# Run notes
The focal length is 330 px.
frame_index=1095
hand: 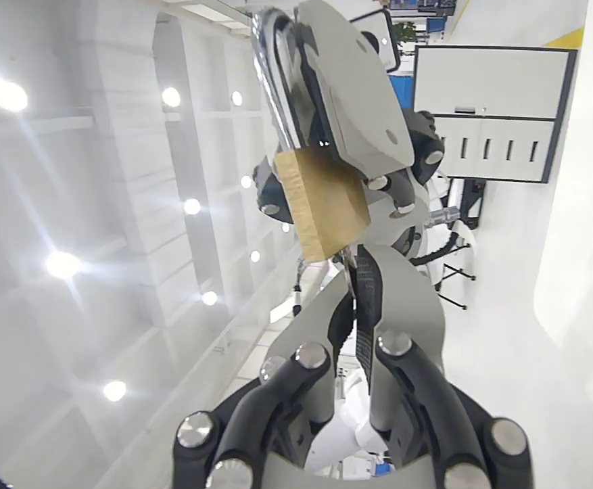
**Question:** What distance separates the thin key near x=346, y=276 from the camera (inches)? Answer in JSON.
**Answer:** {"estimate_in": 5.5}

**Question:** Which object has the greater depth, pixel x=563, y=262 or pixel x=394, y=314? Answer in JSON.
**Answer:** {"estimate": "pixel x=563, y=262"}

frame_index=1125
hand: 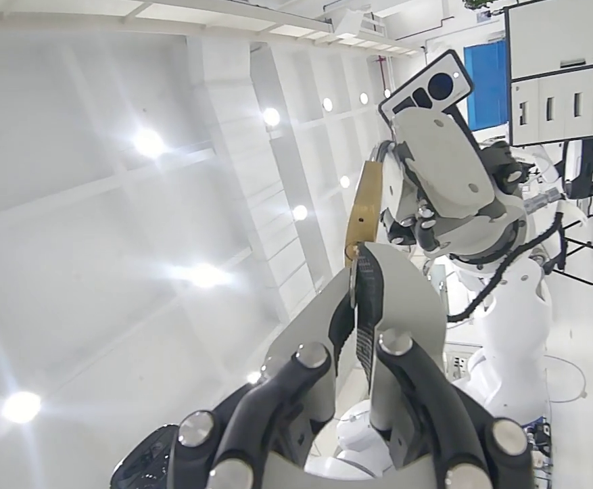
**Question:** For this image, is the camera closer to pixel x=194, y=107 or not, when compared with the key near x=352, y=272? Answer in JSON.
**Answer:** {"estimate": false}

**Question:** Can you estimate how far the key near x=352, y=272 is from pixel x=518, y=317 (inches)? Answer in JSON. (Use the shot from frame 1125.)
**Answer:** {"estimate_in": 14.0}

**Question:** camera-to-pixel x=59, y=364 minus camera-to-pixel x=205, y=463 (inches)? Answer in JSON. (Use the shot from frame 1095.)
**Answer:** {"estimate_in": 144.5}

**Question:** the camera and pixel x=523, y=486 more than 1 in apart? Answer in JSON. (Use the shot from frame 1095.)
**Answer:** {"estimate": true}

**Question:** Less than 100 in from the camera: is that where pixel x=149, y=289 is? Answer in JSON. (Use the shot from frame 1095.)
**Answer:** {"estimate": false}

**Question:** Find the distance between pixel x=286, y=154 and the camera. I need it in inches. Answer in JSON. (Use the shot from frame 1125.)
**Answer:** {"estimate_in": 212.1}

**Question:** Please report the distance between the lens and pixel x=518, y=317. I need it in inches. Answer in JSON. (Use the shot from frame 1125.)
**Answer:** {"estimate_in": 14.7}

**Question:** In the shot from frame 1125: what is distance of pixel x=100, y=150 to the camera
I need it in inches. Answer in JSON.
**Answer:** {"estimate_in": 129.9}

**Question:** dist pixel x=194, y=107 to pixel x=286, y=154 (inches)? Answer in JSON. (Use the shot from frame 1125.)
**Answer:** {"estimate_in": 64.7}

